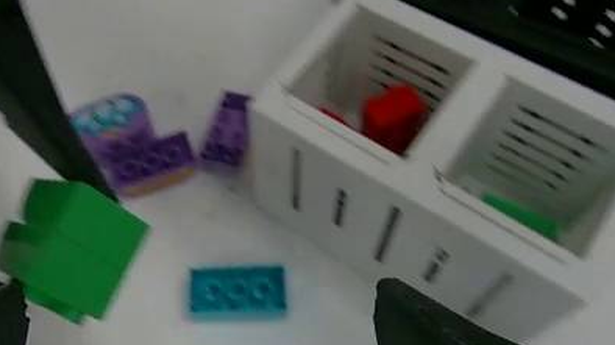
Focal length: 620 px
A crop window starts centred on the image; to bring it closer to the black container located at (595, 2), should it slide right or left?
A) left
B) right
B
To drag the white container located at (519, 133) toward the middle of the image, which side of it do you hold, left or right?
A) left
B) right
A
If the gripper must avoid moving toward the green brick located at (71, 208), should it shift right or left in the camera image?
A) left
B) right
B
